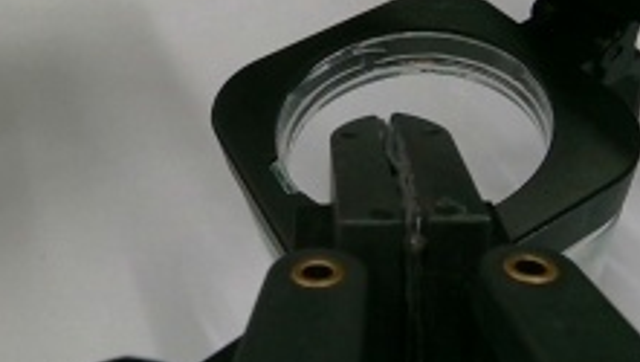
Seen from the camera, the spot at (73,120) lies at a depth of 26.9 centimeters.
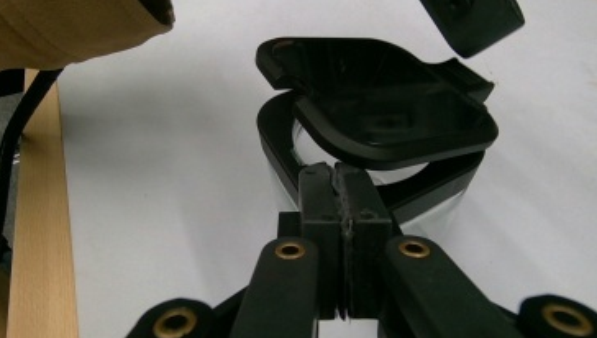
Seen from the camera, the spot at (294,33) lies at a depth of 33.8 centimeters.
